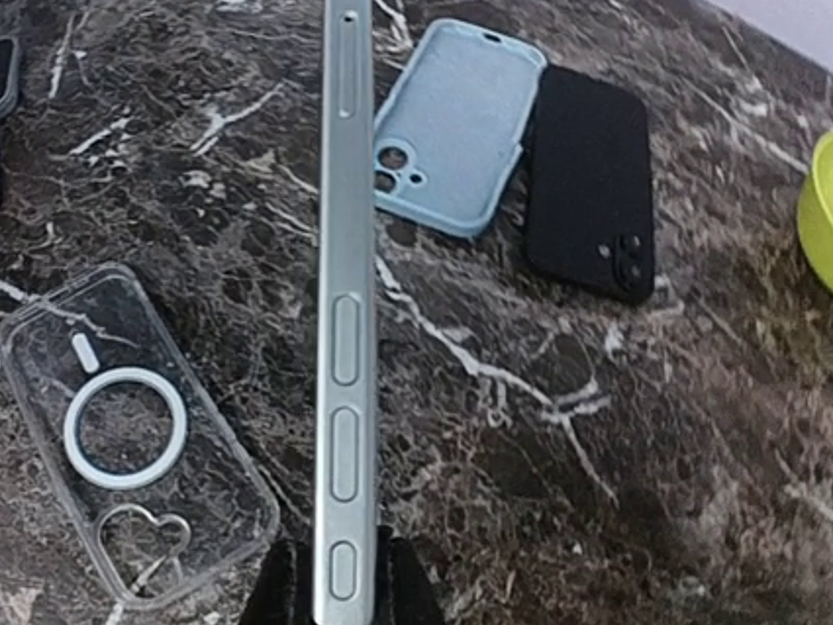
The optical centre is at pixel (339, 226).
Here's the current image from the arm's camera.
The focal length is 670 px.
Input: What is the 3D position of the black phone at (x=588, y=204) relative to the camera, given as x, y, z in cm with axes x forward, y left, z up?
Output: 32.7, -12.8, 1.1
